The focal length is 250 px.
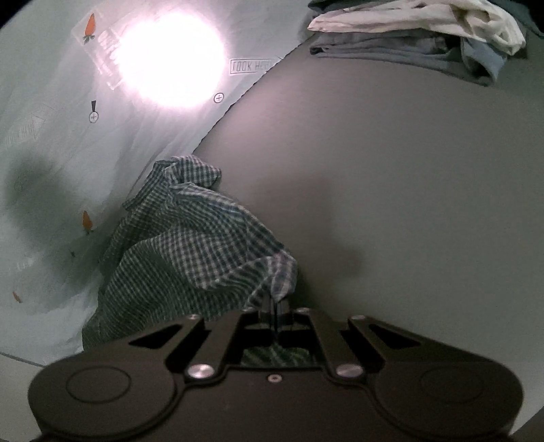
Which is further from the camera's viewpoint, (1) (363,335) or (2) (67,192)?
(2) (67,192)

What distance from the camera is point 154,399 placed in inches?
1.64

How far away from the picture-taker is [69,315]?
1.853 ft

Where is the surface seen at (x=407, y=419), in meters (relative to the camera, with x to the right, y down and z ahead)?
(0.026, 0.037, 0.036)

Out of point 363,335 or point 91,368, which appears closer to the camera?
point 91,368

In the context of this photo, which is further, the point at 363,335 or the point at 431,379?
the point at 363,335

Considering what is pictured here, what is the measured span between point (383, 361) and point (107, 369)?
74 millimetres

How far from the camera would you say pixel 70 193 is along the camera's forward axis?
0.393m

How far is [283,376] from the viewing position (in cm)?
5.5

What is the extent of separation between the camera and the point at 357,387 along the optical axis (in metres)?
0.049

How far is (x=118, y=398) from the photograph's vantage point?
1.52 inches

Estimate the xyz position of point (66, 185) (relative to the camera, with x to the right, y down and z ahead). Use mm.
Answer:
(-433, -104, 377)

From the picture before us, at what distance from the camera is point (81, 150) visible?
1.182 ft

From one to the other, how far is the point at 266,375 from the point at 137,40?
0.541 m

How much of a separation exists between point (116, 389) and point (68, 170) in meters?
0.521

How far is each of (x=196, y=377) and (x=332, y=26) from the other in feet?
1.409

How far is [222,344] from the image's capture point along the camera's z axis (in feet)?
0.227
